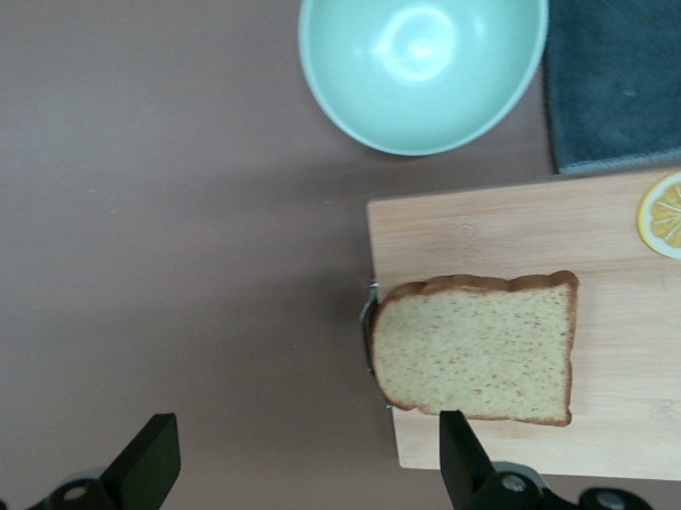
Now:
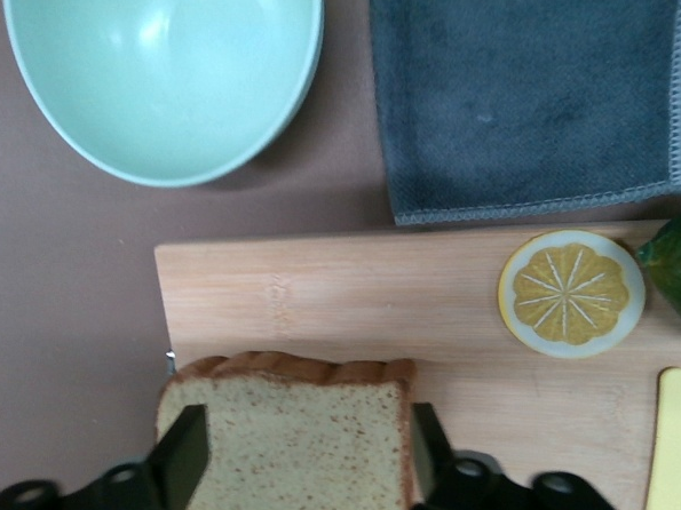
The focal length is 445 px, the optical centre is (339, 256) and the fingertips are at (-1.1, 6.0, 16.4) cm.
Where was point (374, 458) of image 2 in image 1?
[546, 342]
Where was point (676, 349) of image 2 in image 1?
out of view
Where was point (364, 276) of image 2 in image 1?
[536, 212]
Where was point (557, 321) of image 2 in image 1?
out of view
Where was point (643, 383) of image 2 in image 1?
out of view
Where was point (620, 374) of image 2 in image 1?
out of view
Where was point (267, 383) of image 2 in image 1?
[467, 294]
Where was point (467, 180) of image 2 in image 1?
[612, 138]
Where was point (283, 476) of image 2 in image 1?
[474, 362]
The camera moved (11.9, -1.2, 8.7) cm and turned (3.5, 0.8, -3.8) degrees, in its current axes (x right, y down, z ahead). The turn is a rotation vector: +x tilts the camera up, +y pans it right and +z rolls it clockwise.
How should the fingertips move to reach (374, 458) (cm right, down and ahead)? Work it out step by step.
Match in image 1: (546, 342)
Lens distortion: small
Corrected for the turn = (546, 342) rotated by (-3.5, -0.8, 3.8) degrees = (534, 383)
Shift in x = 534 - 374 = 160 px
Pixels from centre = 534 - 339 = 195 px
Depth = (focal length × move right - pixels from centre × move ahead) / shift = (445 × 11.9 - 195 × 8.7) / 160 = (5295.5 - 1696.5) / 160 = 3599 / 160 = 22.5 cm
Right of the camera = (x - centre x) × depth / focal length = (374 - 339) × 22.5 / 445 = 1.8 cm
Down from the camera = (y - centre y) × depth / focal length = (458 - 256) × 22.5 / 445 = 10.2 cm
From the fingertips = (right, down, depth) - fingertips = (1.8, 10.2, 22.5) - (-1.1, 6.0, 16.4) = (2.9, 4.2, 6.1) cm
Is that point where the fingertips would close? no
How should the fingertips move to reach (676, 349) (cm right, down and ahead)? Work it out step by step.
Match in image 1: out of view, so can't triangulate
Depth ≈ 18.9 cm
Right of the camera ≈ 14.6 cm
Down from the camera ≈ 4.0 cm
From the fingertips = (right, down, depth) - fingertips = (14.6, 4.0, 18.9) - (-1.1, 6.0, 16.4) = (15.7, -2.0, 2.5) cm
Is that point where the fingertips would close? no
